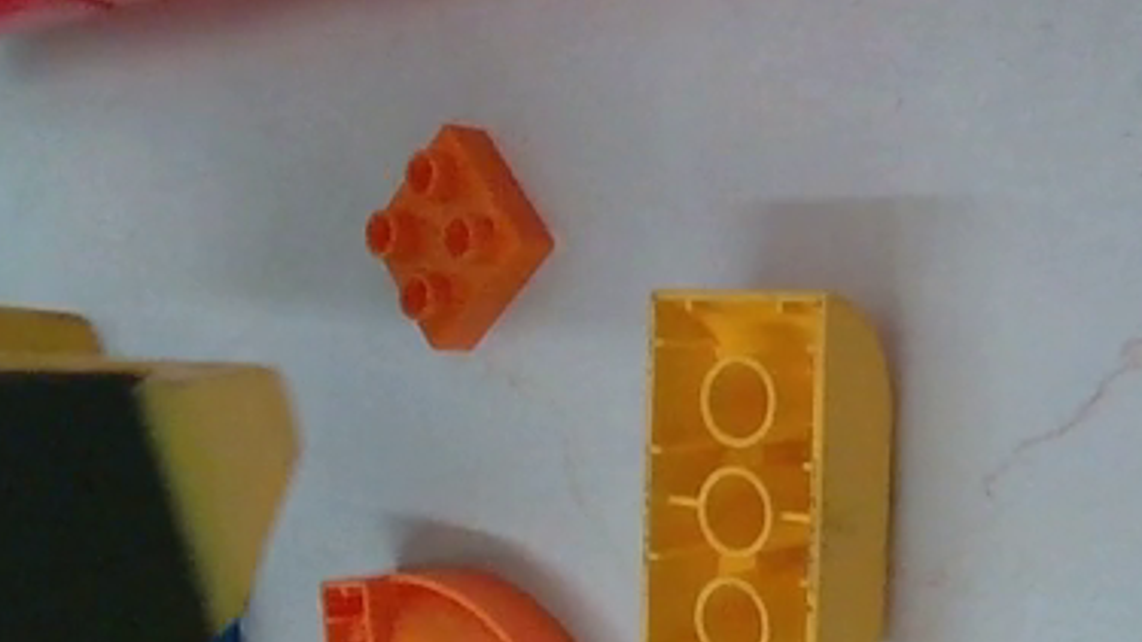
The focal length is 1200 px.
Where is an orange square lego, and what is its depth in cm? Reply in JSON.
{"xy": [461, 238], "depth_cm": 22.4}
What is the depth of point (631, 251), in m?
0.212
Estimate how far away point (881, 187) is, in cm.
18.2
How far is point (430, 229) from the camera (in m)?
0.230
